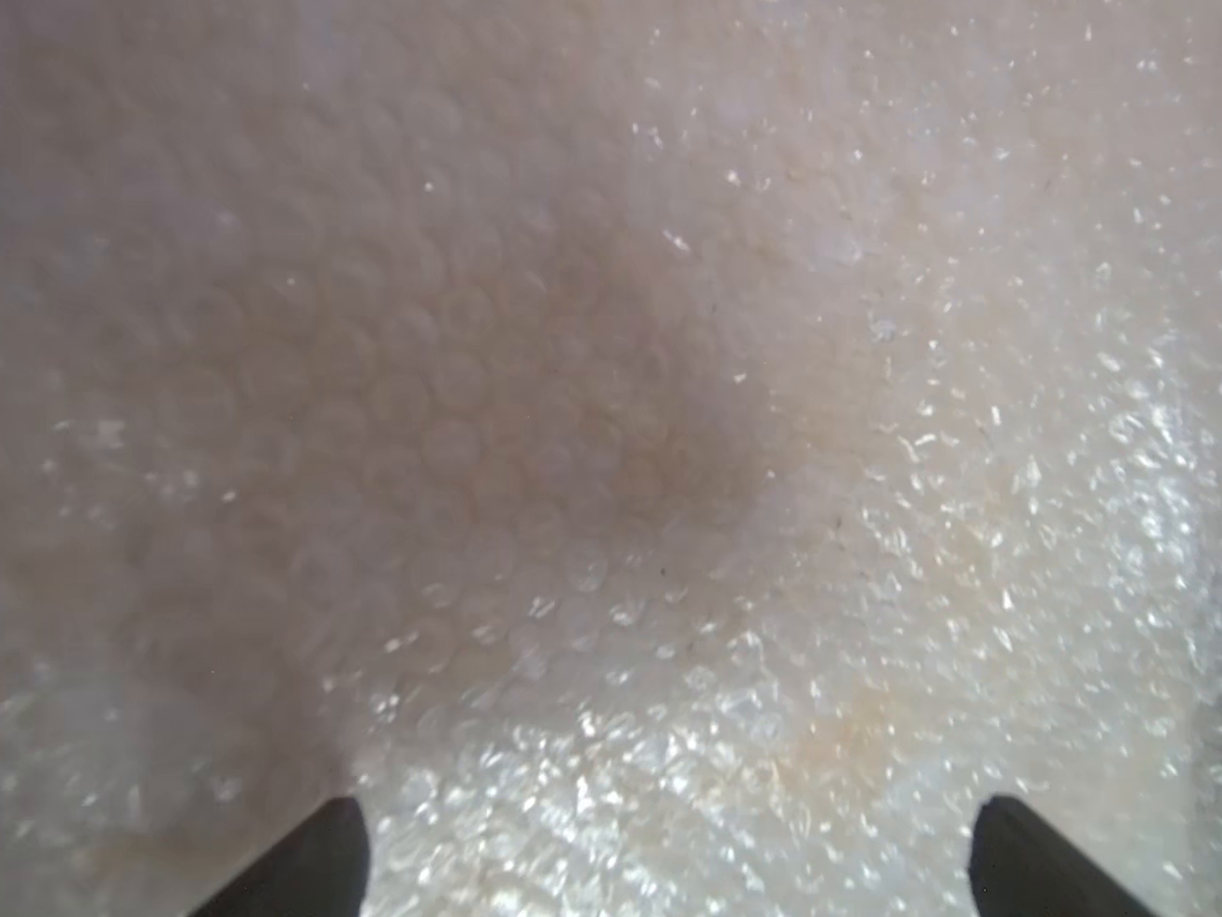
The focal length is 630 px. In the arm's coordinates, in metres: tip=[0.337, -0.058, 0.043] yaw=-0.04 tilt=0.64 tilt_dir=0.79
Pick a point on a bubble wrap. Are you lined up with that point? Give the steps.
Bubble wrap: pixel (617, 395)
Spot straight below the gripper: (592, 749)
Gap right in the picture: about 0.005 m
Gap up in the picture: about 0.065 m
Picture right, in the arm's axes = (cos(yaw), sin(yaw)) = (cos(-0.04), sin(-0.04)) = (0.999, -0.040)
Picture up, in the arm's axes = (-sin(yaw), cos(yaw)) = (0.040, 0.999)
Move = gap right * picture right + gap up * picture up = 0.005 * (0.999, -0.040) + 0.065 * (0.040, 0.999) = (0.008, 0.065) m
Target = tip + move = (0.337, -0.058) + (0.008, 0.065) = (0.345, 0.007) m
Length of the move = sqrt(0.008^2 + 0.065^2) = 0.065 m
Lined up (within 0.02 m)? 0.065 >= 0.02, so no
